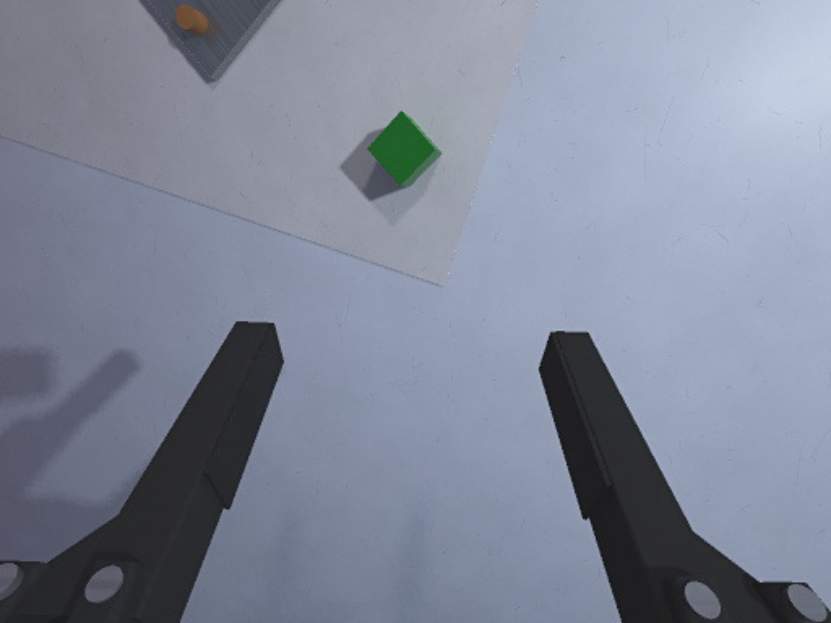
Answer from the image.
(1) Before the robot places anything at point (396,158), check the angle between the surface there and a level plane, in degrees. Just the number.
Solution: 0
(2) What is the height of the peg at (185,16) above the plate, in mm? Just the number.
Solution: 12
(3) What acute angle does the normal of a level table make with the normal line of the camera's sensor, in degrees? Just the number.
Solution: 20
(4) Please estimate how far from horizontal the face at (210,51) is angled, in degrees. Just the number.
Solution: 0
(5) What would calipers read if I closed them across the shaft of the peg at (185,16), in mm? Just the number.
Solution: 14
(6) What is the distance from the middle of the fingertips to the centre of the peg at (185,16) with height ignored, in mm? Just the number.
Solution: 233
